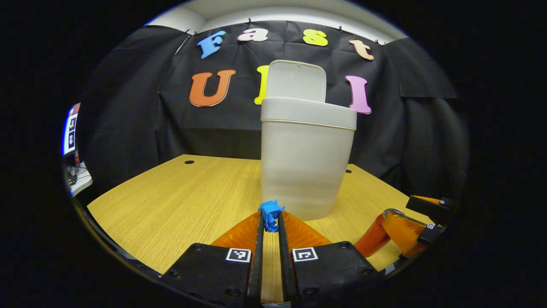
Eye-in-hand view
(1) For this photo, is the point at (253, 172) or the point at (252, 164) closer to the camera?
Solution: The point at (253, 172)
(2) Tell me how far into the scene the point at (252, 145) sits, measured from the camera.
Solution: 29 in
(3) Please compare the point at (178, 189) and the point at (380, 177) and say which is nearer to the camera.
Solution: The point at (178, 189)
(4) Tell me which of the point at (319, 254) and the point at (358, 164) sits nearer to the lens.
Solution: The point at (319, 254)
